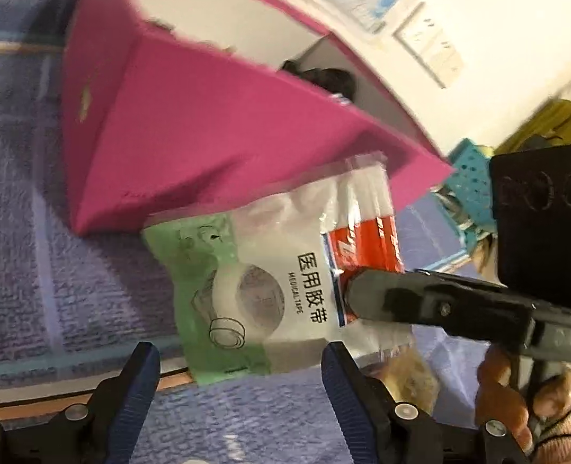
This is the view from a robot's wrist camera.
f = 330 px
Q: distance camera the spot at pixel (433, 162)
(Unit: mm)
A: Around 242 millimetres.
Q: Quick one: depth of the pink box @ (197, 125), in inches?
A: Around 4.5 inches.
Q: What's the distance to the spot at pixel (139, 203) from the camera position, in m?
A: Around 0.138 metres.
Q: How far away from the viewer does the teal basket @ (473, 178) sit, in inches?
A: Around 34.1 inches.
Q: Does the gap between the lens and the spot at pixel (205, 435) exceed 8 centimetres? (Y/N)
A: Y.
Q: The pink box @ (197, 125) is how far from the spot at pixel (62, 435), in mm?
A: Around 109 millimetres.
